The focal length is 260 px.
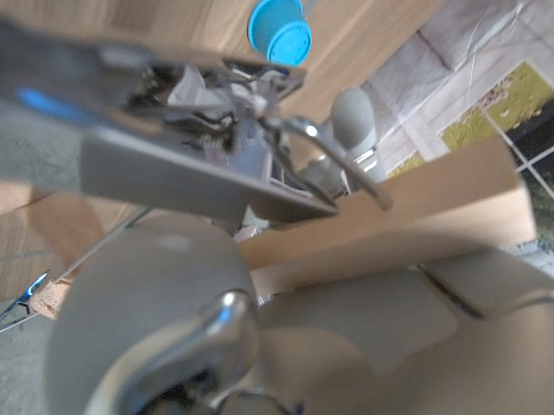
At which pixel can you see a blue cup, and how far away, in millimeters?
[278,30], 289 millimeters

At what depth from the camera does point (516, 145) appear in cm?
38.2

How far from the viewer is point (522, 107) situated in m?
0.376

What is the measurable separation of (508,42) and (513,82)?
5.9 centimetres

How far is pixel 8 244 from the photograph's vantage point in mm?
457

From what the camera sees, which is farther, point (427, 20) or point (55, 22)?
point (427, 20)

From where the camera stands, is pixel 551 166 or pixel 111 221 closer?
pixel 551 166

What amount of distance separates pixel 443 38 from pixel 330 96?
0.217 m

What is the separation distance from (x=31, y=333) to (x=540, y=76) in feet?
3.543

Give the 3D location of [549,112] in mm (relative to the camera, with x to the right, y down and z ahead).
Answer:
(400, -128, 352)

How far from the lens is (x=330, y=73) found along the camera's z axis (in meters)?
0.466

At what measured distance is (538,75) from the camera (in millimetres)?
360

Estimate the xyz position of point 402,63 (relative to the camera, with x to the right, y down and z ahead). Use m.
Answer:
(0.250, -0.262, 0.501)

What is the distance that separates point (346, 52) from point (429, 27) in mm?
178

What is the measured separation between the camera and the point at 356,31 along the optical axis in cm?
40.4

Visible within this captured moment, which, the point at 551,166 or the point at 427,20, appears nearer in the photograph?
the point at 551,166

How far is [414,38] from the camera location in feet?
1.584

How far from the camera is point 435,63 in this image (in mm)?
460

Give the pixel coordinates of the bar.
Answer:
(416, 225)
